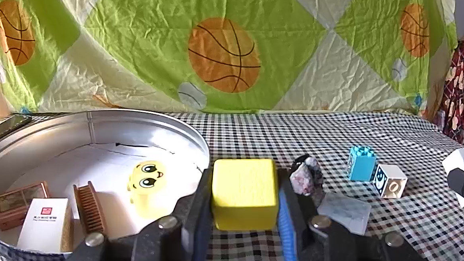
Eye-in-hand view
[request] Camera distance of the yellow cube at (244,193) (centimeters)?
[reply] 10.0 cm.
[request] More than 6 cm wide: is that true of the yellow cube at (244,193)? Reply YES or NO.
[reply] NO.
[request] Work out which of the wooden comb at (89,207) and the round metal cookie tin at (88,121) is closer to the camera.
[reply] The wooden comb.
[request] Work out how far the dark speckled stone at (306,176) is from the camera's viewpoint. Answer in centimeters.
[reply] 21.4 cm.
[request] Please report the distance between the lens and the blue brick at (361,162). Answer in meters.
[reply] 0.303 m.
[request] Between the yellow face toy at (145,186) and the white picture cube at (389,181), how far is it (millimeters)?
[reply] 284 mm.
